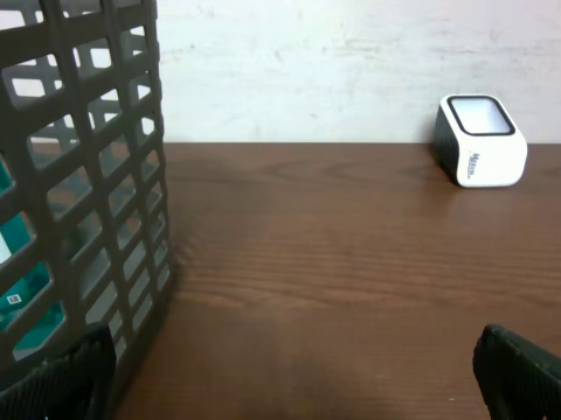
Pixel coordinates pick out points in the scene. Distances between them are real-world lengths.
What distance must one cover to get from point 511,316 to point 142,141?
1.017 ft

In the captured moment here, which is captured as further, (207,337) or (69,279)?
(207,337)

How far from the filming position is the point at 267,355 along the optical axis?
27.9cm

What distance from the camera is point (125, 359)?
25.4 centimetres

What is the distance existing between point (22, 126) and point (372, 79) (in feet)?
1.68

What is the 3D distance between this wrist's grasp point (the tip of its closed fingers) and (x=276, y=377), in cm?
18.9

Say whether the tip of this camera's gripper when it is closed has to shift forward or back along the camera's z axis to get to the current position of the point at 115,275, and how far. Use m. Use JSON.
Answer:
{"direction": "forward", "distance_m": 0.120}

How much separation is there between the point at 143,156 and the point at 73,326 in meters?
0.10

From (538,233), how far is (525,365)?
1.306ft

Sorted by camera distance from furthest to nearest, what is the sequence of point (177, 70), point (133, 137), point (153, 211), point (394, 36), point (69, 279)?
point (177, 70)
point (394, 36)
point (153, 211)
point (133, 137)
point (69, 279)

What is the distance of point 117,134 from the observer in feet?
0.63

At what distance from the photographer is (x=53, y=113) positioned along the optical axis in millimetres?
144

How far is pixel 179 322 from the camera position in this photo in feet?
1.00

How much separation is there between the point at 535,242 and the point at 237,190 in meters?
0.34

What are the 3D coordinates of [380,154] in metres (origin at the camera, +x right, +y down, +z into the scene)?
(0.152, -0.084, 0.571)

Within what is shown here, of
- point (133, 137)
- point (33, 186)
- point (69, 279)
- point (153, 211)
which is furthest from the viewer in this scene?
point (153, 211)

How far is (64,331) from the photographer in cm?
17.1

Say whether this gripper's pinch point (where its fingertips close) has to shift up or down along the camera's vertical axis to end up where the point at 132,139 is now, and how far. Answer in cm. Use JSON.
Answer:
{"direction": "up", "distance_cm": 7.3}

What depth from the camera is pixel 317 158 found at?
0.56 m

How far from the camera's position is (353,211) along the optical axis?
1.445ft

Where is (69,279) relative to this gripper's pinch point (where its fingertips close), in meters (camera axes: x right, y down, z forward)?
(-0.095, -0.003, 0.074)

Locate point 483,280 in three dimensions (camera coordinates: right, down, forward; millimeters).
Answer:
(186, 65, 340)

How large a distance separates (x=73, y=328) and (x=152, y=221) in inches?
3.80

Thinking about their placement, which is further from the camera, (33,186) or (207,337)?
(207,337)

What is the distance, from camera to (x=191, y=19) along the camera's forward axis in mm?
528

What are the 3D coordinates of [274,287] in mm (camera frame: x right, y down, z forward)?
(-5, 69, 339)

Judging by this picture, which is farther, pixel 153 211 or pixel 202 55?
pixel 202 55
